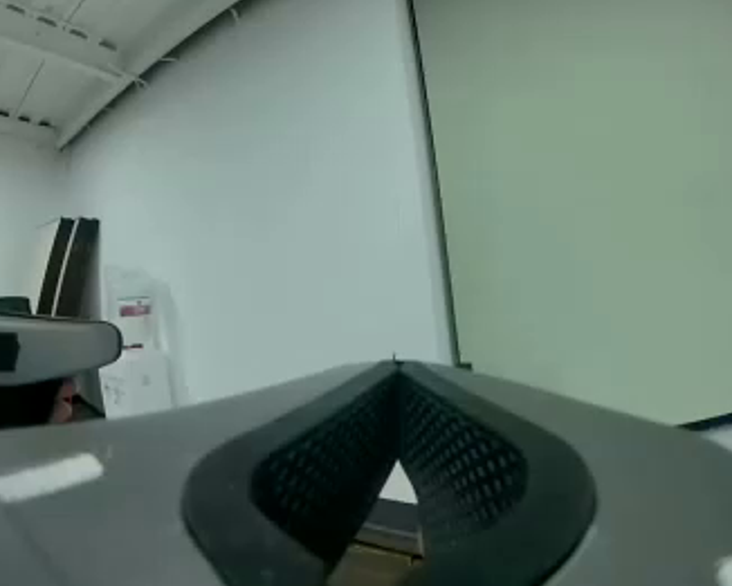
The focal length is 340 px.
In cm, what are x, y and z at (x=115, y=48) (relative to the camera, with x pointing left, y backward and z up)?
(179.9, -165.2, 152.0)

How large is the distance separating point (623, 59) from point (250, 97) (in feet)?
5.121

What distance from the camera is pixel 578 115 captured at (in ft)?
2.804

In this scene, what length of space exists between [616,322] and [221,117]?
1.879m

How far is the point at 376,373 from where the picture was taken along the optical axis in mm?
113

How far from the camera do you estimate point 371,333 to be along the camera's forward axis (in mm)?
1191

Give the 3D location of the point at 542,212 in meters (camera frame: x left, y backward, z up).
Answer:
(-0.565, -0.968, 0.239)

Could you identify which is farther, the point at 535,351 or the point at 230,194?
the point at 230,194

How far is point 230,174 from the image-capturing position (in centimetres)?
145.9

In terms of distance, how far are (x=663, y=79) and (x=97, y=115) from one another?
151.02 inches

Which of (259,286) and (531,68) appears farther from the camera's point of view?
(259,286)

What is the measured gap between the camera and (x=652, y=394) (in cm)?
87.7

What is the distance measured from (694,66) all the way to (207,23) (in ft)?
7.948

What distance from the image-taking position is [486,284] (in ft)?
3.577

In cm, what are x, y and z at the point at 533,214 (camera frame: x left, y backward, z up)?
(-53.9, -98.3, 23.5)

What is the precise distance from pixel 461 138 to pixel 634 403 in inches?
42.22

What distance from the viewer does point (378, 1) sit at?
0.999 metres

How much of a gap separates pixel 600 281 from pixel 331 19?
145.4 cm

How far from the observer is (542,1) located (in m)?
0.817

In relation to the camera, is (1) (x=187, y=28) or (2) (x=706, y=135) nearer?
(2) (x=706, y=135)

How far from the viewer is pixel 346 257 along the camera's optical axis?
120.0 centimetres
